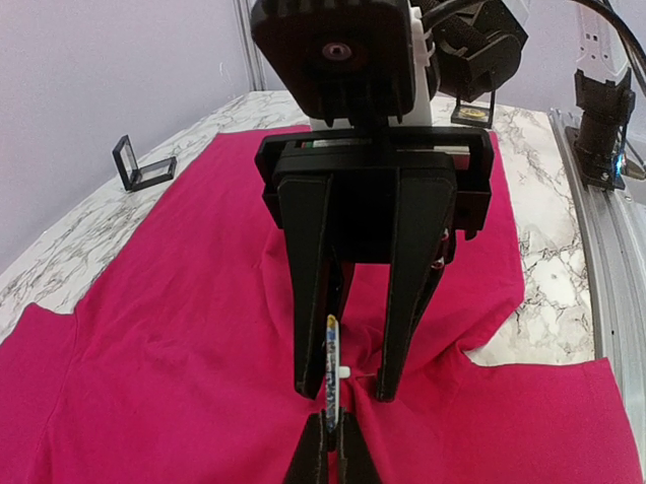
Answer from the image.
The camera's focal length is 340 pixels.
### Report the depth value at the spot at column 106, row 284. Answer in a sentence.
The distance from the camera to the spot at column 106, row 284 is 0.311 meters.

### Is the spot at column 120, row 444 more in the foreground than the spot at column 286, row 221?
no

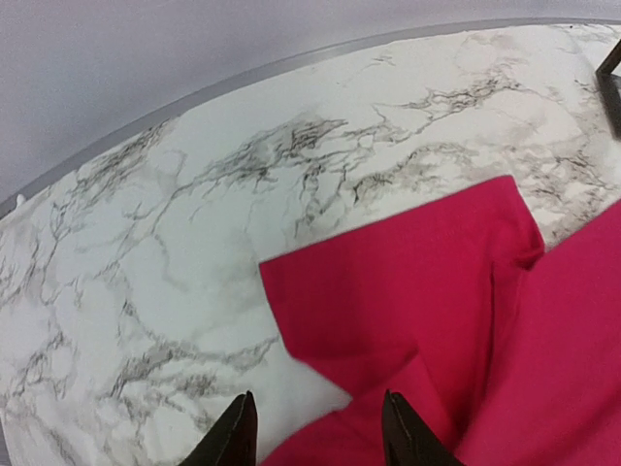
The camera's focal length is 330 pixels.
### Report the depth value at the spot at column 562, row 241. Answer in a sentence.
The distance from the camera to the spot at column 562, row 241 is 0.164 meters.

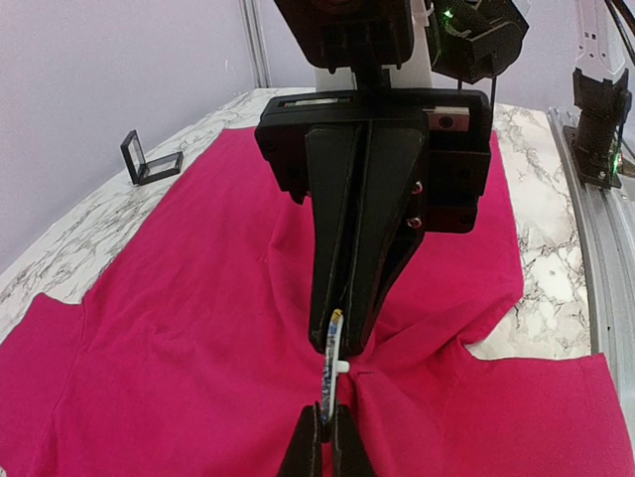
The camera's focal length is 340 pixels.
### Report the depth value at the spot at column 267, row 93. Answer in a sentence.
The distance from the camera to the spot at column 267, row 93 is 0.745 meters.

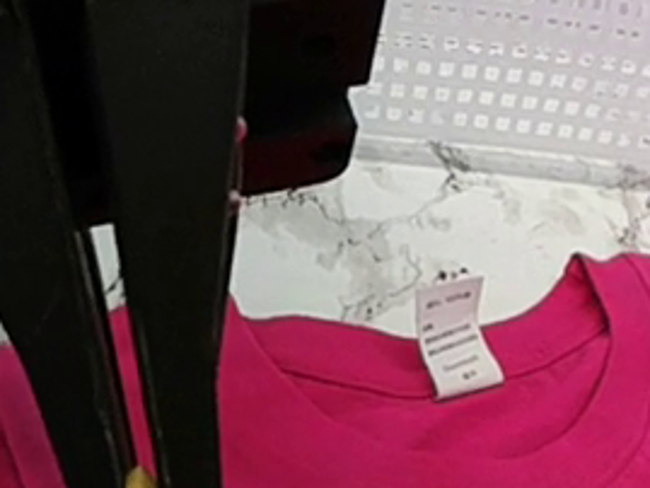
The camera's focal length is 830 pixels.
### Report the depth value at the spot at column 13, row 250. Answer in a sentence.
The distance from the camera to the spot at column 13, row 250 is 0.089 meters.

